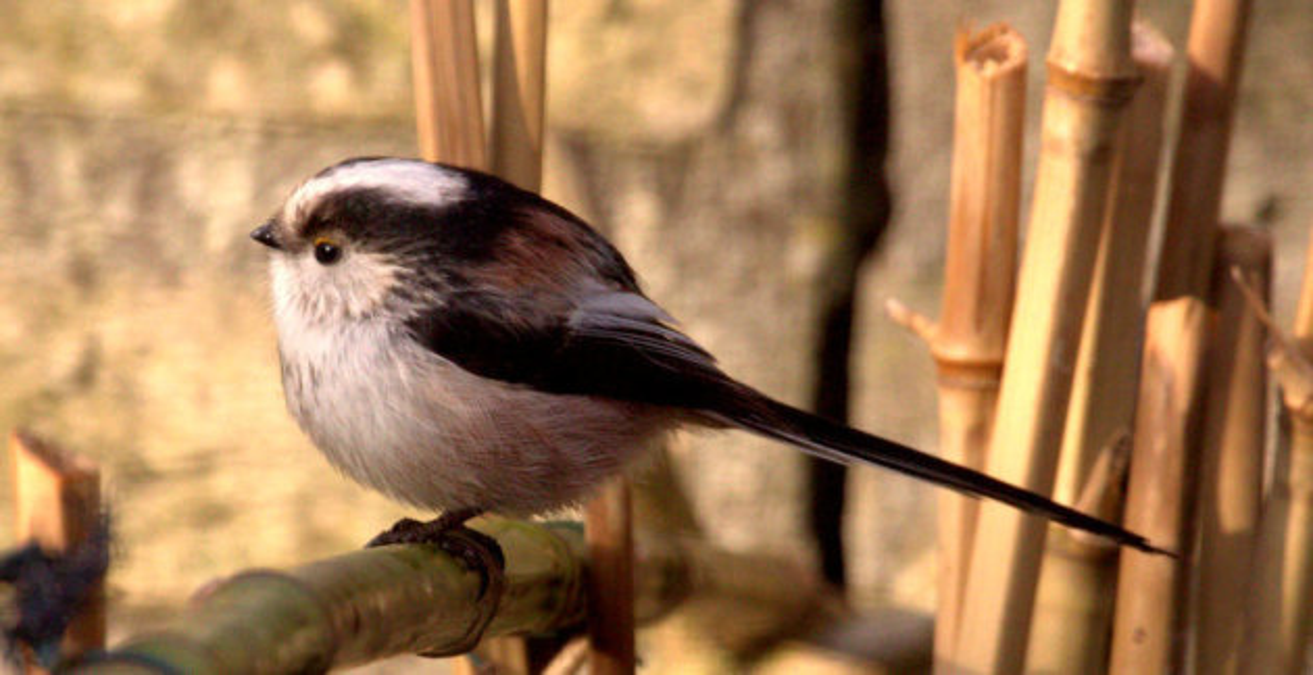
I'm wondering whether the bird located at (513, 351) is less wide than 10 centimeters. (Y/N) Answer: Y
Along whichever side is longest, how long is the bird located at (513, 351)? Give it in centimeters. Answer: Around 14.0 centimeters
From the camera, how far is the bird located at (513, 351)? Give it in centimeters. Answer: Around 36.9 centimeters
